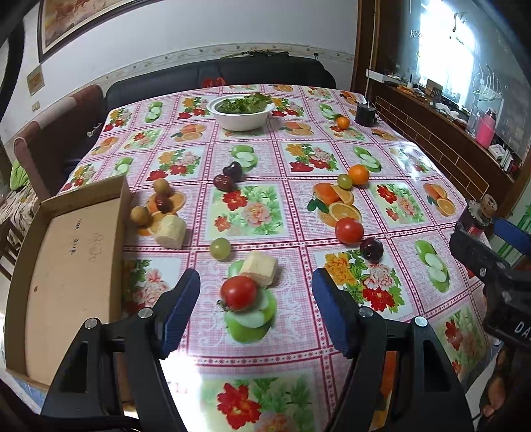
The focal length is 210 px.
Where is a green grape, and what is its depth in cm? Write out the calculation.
Position in the image: (220, 248)
Edges: (211, 255), (229, 242)
Apparent span = √((229 - 211)² + (255 - 242)²) = 22 px
Physical span ≈ 2.3 cm
Depth = focal length · physical span / apparent span = 210 · 2.3 / 22 = 22.0 cm
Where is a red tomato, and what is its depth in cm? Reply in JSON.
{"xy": [238, 291], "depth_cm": 16.3}
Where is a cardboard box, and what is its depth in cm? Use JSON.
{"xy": [80, 228], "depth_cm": 22.9}
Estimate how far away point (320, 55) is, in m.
1.307
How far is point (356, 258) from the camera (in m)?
0.213
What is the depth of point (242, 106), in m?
0.411
